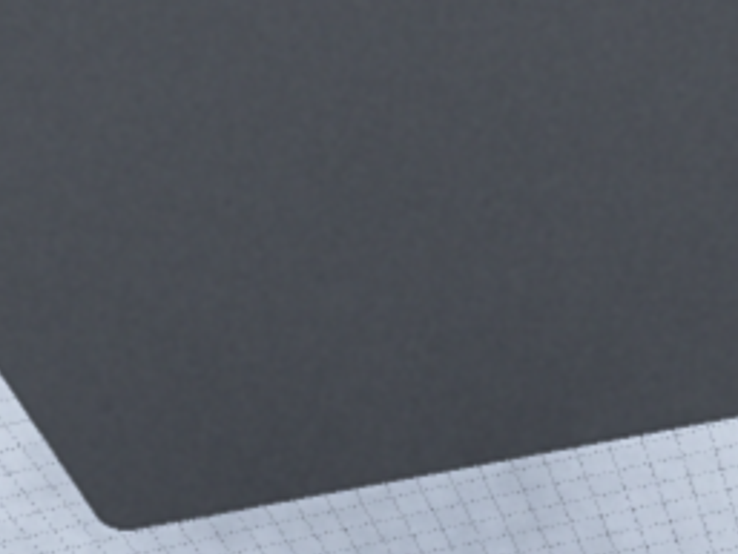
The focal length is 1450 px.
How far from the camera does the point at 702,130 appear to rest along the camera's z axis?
404 millimetres

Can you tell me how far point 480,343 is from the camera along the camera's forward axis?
1.506ft

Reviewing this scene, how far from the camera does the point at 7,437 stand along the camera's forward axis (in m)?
0.492

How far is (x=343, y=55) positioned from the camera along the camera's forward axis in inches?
15.29

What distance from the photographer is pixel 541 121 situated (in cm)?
40.2

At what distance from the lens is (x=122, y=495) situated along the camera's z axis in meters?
0.511
